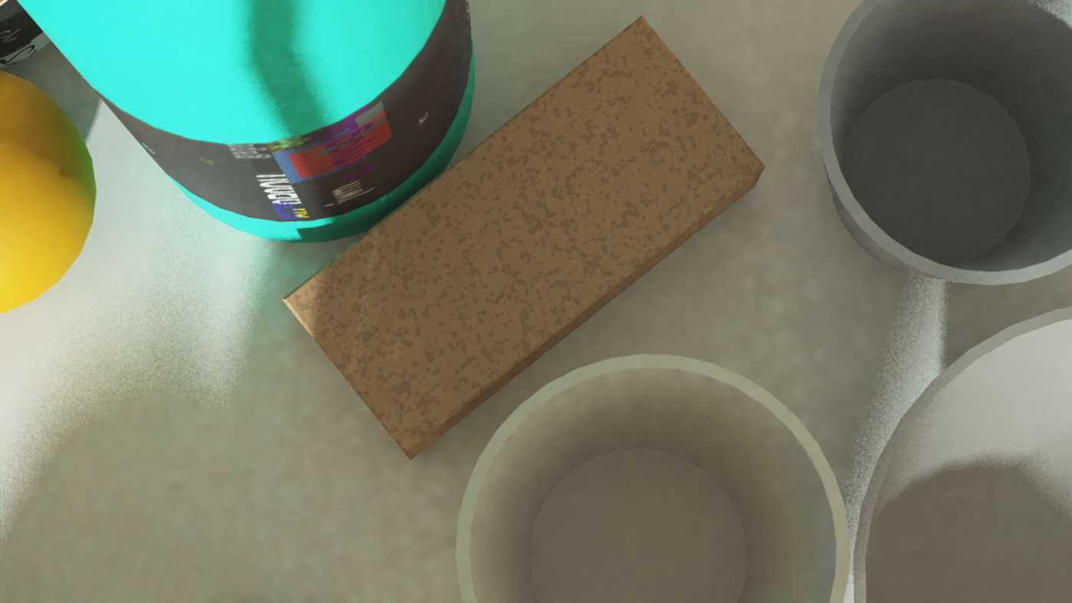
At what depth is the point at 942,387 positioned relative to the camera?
67.9 cm

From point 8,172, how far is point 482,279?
0.382ft

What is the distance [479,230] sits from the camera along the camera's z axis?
0.683 metres

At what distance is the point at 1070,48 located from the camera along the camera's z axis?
0.663 meters

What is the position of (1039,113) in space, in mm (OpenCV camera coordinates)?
(126, -47, 700)

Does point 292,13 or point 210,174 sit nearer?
point 292,13

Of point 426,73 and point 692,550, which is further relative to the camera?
point 692,550

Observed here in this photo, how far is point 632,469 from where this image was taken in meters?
0.707

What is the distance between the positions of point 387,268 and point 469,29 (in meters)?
0.063

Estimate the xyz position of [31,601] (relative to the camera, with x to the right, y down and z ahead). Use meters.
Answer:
(-0.128, 0.076, 0.707)

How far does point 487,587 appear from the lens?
2.080 feet

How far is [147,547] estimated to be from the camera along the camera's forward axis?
0.709m

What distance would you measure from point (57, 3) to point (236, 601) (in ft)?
0.854

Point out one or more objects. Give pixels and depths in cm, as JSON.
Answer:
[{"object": "cup", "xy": [953, 136], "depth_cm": 71.6}]

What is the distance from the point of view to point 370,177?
64.4 centimetres

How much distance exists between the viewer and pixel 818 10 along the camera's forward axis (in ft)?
2.375

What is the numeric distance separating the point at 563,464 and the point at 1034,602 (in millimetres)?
124

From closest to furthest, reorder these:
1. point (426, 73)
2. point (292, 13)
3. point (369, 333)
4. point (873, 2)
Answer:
point (292, 13), point (426, 73), point (873, 2), point (369, 333)
